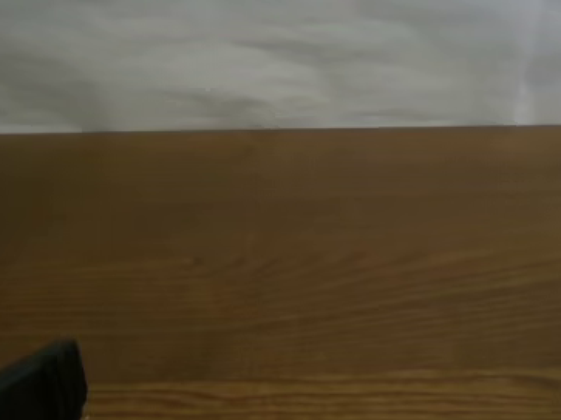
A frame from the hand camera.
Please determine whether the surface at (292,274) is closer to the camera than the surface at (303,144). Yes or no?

Yes

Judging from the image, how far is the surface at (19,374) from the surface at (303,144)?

20.6 in

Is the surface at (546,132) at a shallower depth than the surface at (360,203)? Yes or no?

No

